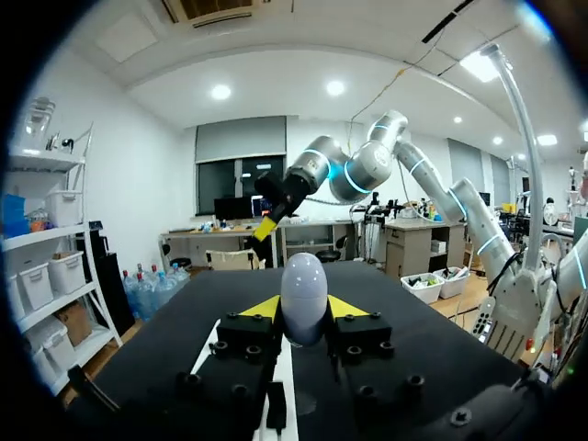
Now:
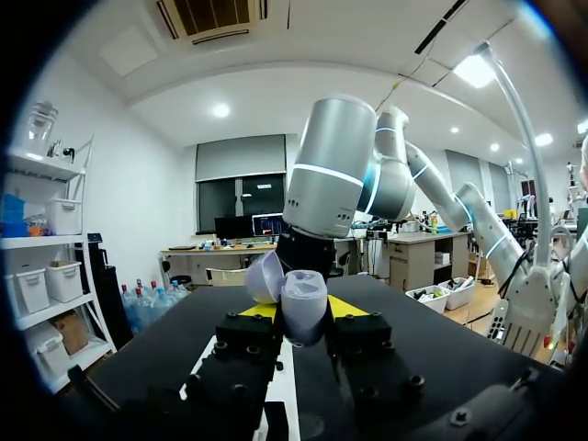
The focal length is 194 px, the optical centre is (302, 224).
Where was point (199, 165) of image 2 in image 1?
[199, 147]
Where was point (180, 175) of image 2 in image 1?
[179, 157]
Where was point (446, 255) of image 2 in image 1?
[443, 244]
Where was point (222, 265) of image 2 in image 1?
[222, 246]
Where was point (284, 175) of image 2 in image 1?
[284, 156]
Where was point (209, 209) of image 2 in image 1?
[208, 190]
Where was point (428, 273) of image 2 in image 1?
[424, 260]
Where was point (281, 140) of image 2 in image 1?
[282, 121]
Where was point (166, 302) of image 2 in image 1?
[167, 286]
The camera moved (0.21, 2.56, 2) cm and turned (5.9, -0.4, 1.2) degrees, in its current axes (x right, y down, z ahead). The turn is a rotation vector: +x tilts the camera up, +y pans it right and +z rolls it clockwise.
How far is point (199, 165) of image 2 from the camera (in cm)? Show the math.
Match in image 1: (199, 147)
Lens distortion: too large to triangulate
Estimated depth ≈ 292.9 cm
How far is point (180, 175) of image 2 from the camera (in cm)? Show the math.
Match in image 1: (179, 157)
Lens distortion: too large to triangulate
Estimated depth ≈ 281.6 cm
